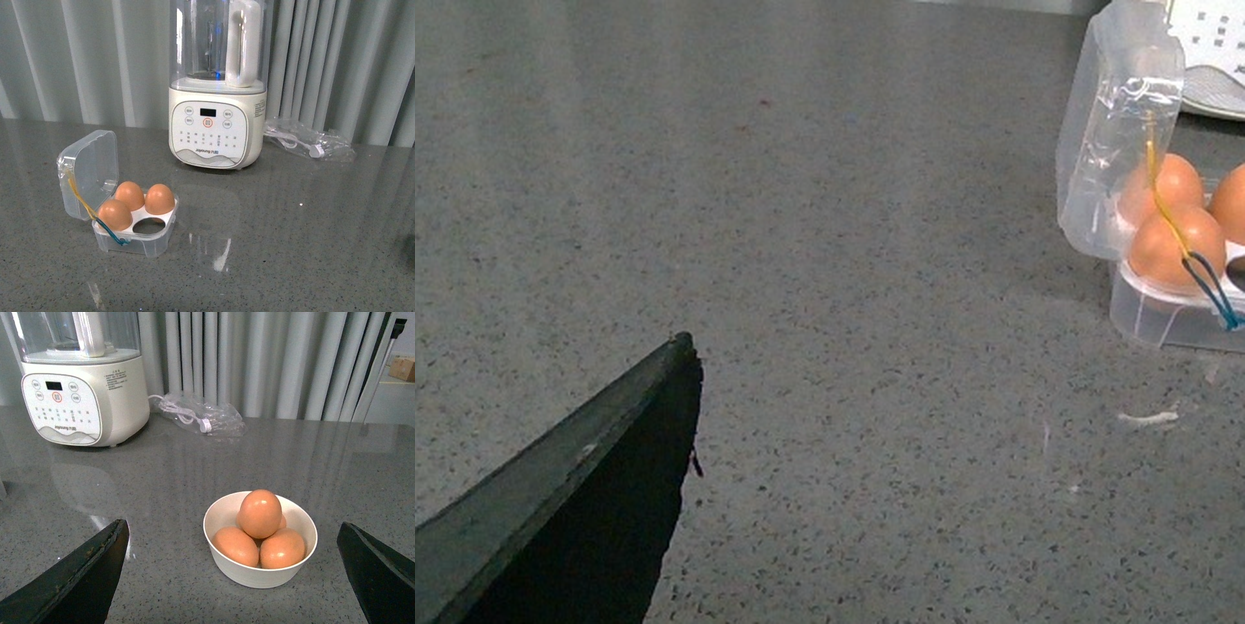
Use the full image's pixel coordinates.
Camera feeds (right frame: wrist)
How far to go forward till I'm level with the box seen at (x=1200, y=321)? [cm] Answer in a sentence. Depth-wise, along the approach, the box seen at (x=1200, y=321) lies in front of the fingers by 18 centimeters.
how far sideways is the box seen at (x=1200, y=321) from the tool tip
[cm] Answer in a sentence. Seen from the wrist camera, the box seen at (x=1200, y=321) is offset from the fingertips by 11 centimeters right.
